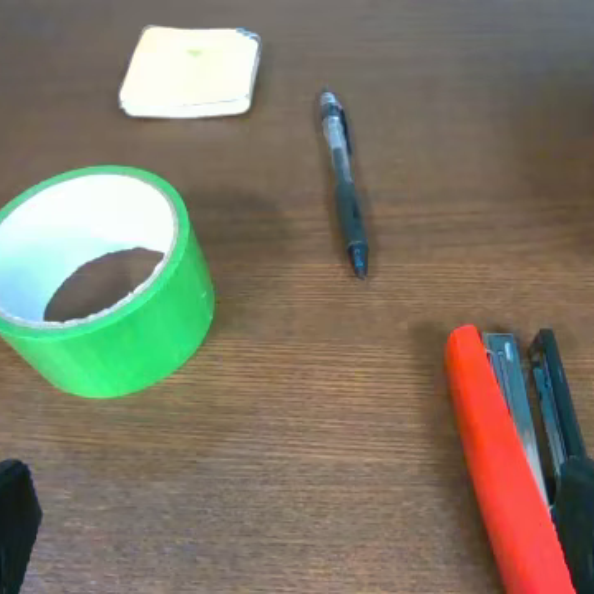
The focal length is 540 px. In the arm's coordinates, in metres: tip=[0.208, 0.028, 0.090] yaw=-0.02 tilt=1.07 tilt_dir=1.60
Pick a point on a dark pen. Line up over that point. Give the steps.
Dark pen: pixel (332, 116)
Going straight down, the gripper lands at: (325, 577)
Error right in the picture ~ 0.009 m
Error up in the picture ~ 0.239 m
Picture right, in the arm's axes = (cos(yaw), sin(yaw)) = (cos(-0.02), sin(-0.02)) = (1.000, -0.020)
Picture up, in the arm's axes = (-sin(yaw), cos(yaw)) = (0.020, 1.000)
Move = error right * picture right + error up * picture up = 0.009 * (1.000, -0.020) + 0.239 * (0.020, 1.000) = (0.014, 0.239) m
Goal = tip + move = (0.208, 0.028) + (0.014, 0.239) = (0.222, 0.267) m
Distance to move = sqrt(0.014**2 + 0.239**2) = 0.239 m
Lined up to begin with (within 0.02 m)? 0.239 >= 0.02, so no
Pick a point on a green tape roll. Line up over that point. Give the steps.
Green tape roll: pixel (98, 212)
Going straight down, the gripper lands at: (325, 577)
Error right in the picture ~ -0.101 m
Error up in the picture ~ 0.147 m
Picture right, in the arm's axes = (cos(yaw), sin(yaw)) = (cos(-0.02), sin(-0.02)) = (1.000, -0.020)
Picture up, in the arm's axes = (-sin(yaw), cos(yaw)) = (0.020, 1.000)
Move = error right * picture right + error up * picture up = -0.101 * (1.000, -0.020) + 0.147 * (0.020, 1.000) = (-0.098, 0.149) m
Goal = tip + move = (0.208, 0.028) + (-0.098, 0.149) = (0.110, 0.177) m
Distance to move = sqrt((-0.098)**2 + 0.149**2) = 0.178 m
Lined up to begin with (within 0.02 m)? 0.178 >= 0.02, so no
